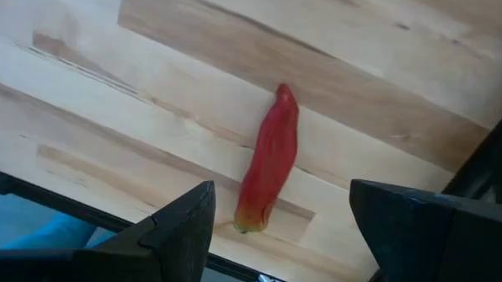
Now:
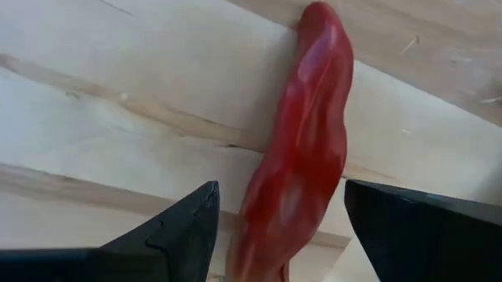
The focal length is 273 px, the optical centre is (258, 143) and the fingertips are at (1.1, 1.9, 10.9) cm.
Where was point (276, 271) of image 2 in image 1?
[259, 211]
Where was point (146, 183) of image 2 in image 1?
[202, 161]
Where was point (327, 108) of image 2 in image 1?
[283, 133]
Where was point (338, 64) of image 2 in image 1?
[288, 112]
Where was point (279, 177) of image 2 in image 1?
[259, 165]
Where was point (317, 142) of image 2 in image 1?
[278, 149]
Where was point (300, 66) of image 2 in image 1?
[271, 111]
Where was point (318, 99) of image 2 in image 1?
[279, 127]
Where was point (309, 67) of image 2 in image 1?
[275, 113]
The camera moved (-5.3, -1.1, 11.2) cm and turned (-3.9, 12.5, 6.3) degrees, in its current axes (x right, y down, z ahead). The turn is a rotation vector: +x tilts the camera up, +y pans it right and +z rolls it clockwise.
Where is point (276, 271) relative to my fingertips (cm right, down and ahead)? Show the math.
Match in image 1: (259, 211)
Lens distortion: small
Without the rotation = (259, 211) rotated by (3.9, -12.5, -6.3) degrees = (206, 195)
Shift in y = 195 - 271 = -76 px
Pixels from centre = 195 - 143 = 52 px
Depth = (focal length * move down - pixels from centre * move ahead) / shift = (273 * (-1.1) - 52 * 11.2) / (-76) = (-300.3 - 582.4) / (-76) = -882.7 / (-76) = 11.6 cm
Right of the camera = (x - centre x) * depth / focal length = (276 - 258) * 11.6 / 273 = 0.8 cm
Down from the camera = (y - centre y) * depth / focal length = (271 - 143) * 11.6 / 273 = 5.4 cm
Offset = (right, down, depth) - fingertips = (0.8, 5.4, 11.6) - (1.1, 1.9, 10.9) = (-0.3, 3.5, 0.7) cm
Between the fingers? no
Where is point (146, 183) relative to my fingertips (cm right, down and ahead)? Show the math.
Match in image 1: (202, 161)
Lens distortion: small, but the point shifts too little to triangulate reliably
Depth ~ 12.4 cm
Right of the camera = (x - centre x) * depth / focal length = (146 - 258) * 12.4 / 273 = -5.1 cm
Down from the camera = (y - centre y) * depth / focal length = (183 - 143) * 12.4 / 273 = 1.8 cm
Offset = (right, down, depth) - fingertips = (-5.1, 1.8, 12.4) - (1.1, 1.9, 10.9) = (-6.2, -0.1, 1.5) cm
Between the fingers? no
